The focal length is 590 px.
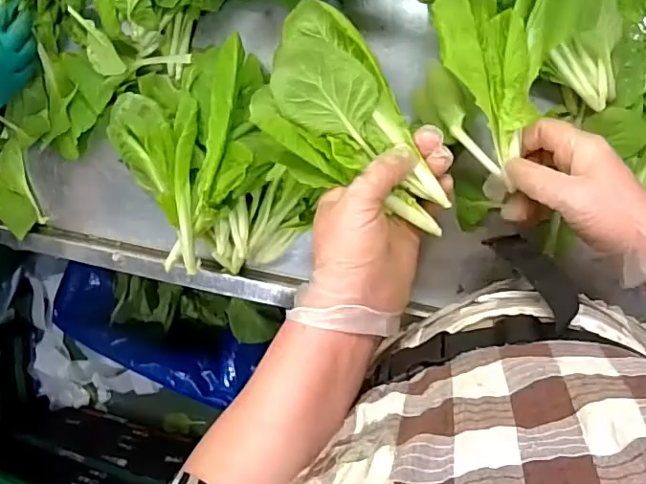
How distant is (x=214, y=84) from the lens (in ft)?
1.59

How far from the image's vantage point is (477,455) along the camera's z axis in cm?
23.2

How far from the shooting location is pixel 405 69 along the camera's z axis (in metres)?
0.49

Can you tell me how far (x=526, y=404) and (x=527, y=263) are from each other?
0.490ft

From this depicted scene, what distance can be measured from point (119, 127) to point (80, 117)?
0.228ft

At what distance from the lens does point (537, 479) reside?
208 mm

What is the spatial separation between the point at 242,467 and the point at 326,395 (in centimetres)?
6.9

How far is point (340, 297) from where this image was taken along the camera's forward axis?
0.37 meters

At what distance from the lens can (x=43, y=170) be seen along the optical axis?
0.60 meters

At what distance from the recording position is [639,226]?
33.3 centimetres

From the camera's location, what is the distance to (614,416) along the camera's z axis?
21.8 cm

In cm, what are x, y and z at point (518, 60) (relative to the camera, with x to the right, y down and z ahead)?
(12.8, -12.7, 37.3)

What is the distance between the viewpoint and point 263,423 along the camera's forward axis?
0.35 m

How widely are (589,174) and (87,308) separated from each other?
75.6 cm

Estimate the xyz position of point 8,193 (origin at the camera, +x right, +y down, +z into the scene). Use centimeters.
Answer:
(-35.8, -6.2, 59.4)

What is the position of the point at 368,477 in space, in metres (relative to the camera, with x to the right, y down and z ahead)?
(0.018, 0.102, 0.240)
